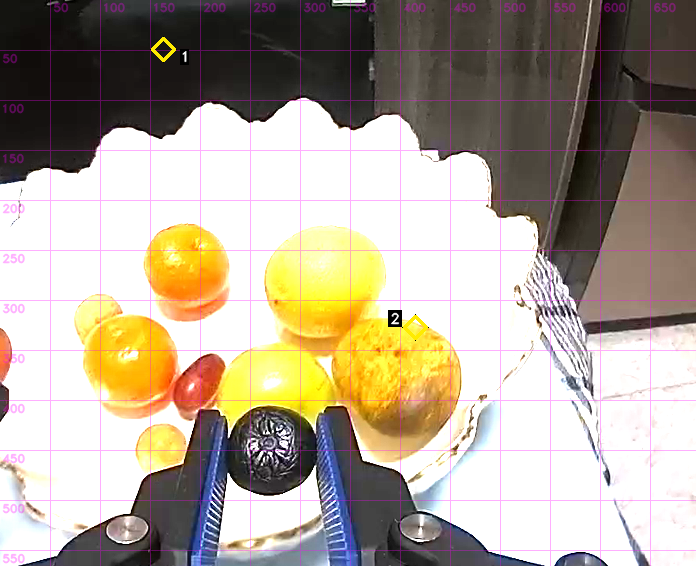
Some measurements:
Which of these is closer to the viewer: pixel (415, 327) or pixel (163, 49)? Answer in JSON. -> {"estimate": "pixel (415, 327)"}
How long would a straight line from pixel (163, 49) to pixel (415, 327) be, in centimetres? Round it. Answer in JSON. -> {"estimate_cm": 60}
